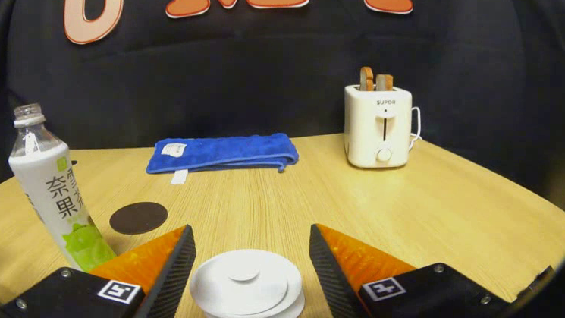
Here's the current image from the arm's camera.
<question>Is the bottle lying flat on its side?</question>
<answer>No, the bottle is standing up.</answer>
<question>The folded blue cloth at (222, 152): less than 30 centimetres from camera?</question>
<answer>no</answer>
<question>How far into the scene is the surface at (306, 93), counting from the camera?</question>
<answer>63.4 centimetres</answer>
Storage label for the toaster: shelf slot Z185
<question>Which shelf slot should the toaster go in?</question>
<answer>Slot Z185</answer>
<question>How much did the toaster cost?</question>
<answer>I can't tell the toaster's price from the photo.</answer>
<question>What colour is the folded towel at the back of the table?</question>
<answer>Blue</answer>
